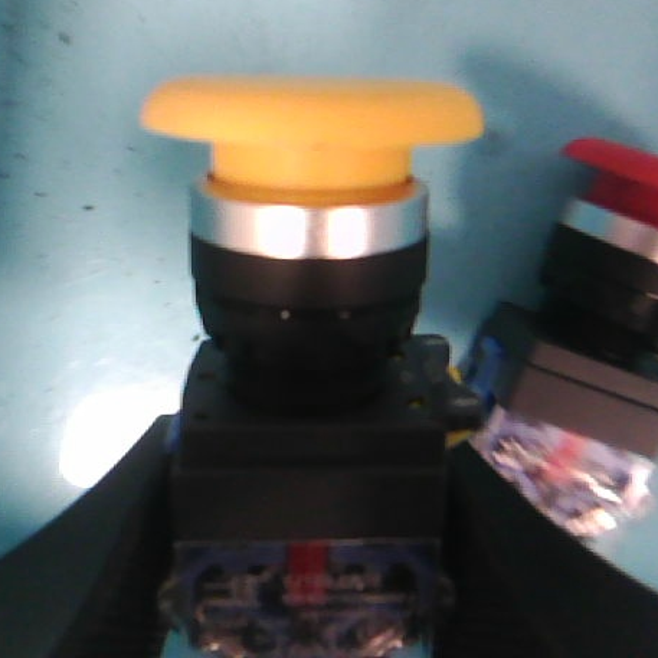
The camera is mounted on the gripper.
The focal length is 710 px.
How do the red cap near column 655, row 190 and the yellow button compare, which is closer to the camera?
the yellow button

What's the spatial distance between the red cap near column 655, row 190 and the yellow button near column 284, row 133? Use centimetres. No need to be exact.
9 cm

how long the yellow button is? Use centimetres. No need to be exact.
4 cm

